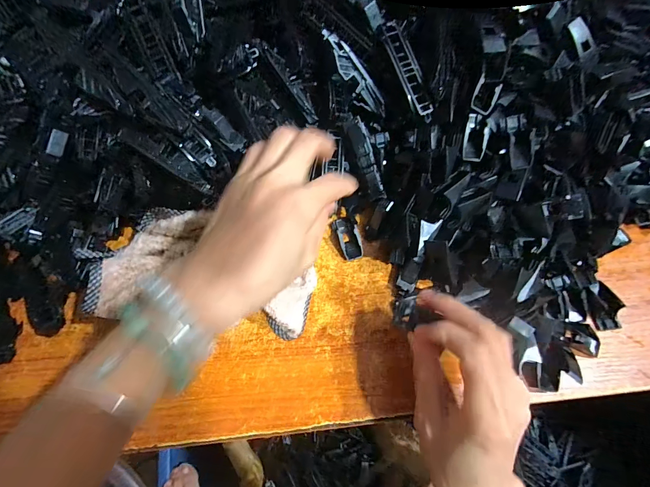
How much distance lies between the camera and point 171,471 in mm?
472

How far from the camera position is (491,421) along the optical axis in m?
0.167

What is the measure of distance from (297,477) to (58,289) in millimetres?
520

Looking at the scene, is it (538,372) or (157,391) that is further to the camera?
(538,372)

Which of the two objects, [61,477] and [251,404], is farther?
[251,404]

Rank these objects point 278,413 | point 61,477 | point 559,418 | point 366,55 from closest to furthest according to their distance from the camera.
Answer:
1. point 61,477
2. point 278,413
3. point 366,55
4. point 559,418

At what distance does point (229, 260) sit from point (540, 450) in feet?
2.598

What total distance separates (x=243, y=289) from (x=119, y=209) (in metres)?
0.162

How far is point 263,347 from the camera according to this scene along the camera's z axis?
26.3 centimetres

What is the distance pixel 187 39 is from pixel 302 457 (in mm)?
642

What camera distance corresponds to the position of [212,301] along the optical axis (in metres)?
0.173

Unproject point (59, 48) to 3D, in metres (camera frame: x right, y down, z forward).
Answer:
(-0.182, -0.134, 0.223)

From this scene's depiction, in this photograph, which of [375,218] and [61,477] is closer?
[61,477]

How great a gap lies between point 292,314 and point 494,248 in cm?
16.0

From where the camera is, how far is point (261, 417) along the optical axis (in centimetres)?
24.1

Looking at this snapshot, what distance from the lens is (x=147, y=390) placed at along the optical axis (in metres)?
0.174

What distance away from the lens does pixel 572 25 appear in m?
0.263

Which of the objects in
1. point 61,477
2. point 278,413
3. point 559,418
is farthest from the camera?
point 559,418

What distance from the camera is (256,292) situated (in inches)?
7.22

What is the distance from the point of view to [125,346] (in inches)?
6.60

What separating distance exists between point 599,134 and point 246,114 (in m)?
0.295

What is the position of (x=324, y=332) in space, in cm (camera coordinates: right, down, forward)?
(-0.1, 7.3, 26.8)

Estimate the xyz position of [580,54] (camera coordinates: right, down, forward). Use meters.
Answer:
(0.208, -0.154, 0.265)
